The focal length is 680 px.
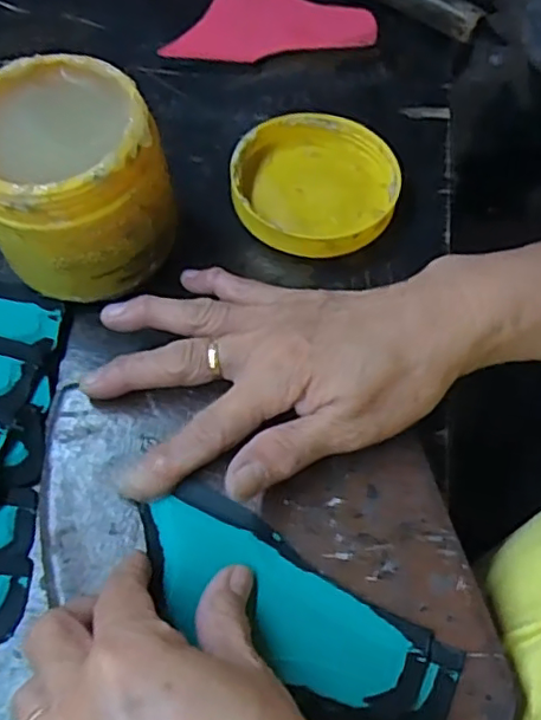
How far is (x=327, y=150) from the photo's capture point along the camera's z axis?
41.9cm

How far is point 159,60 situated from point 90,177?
20.8 cm

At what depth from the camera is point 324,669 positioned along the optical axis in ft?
0.82

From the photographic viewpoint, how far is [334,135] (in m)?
0.42

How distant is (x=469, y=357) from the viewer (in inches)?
11.21

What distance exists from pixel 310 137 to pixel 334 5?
0.450ft

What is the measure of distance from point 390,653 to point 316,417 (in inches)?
3.82

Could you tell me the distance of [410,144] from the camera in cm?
42.3

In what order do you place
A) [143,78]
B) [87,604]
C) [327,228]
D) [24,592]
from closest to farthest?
1. [87,604]
2. [24,592]
3. [327,228]
4. [143,78]

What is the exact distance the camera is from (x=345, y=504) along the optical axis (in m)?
0.29

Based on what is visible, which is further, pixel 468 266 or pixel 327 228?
pixel 327 228

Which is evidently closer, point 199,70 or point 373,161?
point 373,161

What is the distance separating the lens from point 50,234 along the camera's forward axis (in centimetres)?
31.7

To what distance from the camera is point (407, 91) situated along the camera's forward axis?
44.3 centimetres

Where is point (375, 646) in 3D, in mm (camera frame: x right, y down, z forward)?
(41, 111, 255)

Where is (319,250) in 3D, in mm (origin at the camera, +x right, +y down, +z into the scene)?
(27, -59, 373)

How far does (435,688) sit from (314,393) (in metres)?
0.12

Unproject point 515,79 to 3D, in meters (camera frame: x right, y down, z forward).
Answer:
(0.516, -0.587, 1.462)

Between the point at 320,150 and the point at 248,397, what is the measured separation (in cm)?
19.8

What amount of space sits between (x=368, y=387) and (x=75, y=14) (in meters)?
0.39

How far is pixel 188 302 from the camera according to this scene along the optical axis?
1.065 feet

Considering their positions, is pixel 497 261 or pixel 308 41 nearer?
pixel 497 261

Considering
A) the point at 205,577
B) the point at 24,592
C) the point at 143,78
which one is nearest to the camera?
the point at 205,577
